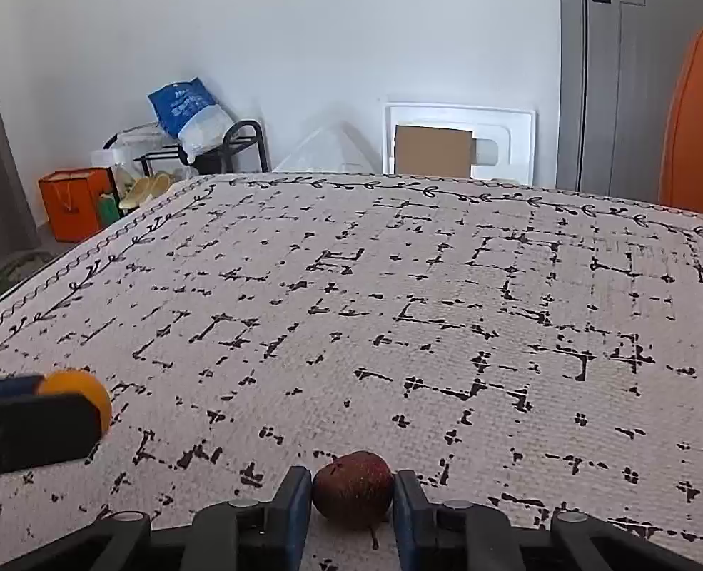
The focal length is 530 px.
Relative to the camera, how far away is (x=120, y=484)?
17.6 centimetres

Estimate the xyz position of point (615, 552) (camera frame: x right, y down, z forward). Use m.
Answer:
(0.044, 0.042, 0.071)

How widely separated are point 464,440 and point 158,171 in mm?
2036

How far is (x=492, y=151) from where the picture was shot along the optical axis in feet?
5.06

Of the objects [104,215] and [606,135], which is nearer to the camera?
[606,135]

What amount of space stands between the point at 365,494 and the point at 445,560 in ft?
0.21

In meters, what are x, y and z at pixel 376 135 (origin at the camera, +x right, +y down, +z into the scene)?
(0.080, -0.489, 1.693)

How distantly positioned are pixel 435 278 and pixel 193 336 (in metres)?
0.13

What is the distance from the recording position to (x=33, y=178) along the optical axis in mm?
2332

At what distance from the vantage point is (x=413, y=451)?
0.585 ft

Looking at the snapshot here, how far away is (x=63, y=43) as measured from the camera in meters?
1.96

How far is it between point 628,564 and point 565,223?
0.959ft

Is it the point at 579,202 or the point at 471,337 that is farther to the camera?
the point at 579,202

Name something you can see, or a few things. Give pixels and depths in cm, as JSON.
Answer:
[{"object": "dark red fruit", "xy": [353, 489], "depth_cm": 14.8}]

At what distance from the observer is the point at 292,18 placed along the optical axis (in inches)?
62.79

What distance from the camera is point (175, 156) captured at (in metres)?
1.86

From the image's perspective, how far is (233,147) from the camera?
5.835ft
